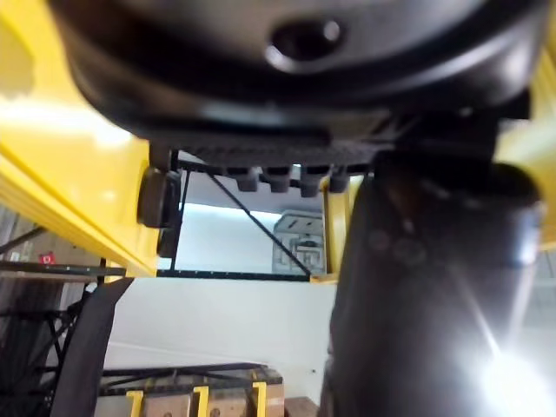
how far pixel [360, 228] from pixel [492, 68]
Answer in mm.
37 millimetres or so.
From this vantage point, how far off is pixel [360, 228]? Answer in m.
About 0.061 metres.
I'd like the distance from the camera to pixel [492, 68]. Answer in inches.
It's about 1.7 inches away.
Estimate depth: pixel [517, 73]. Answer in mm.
About 43 millimetres.
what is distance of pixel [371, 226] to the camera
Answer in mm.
Around 58 millimetres.
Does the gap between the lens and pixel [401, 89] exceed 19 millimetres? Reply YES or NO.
YES
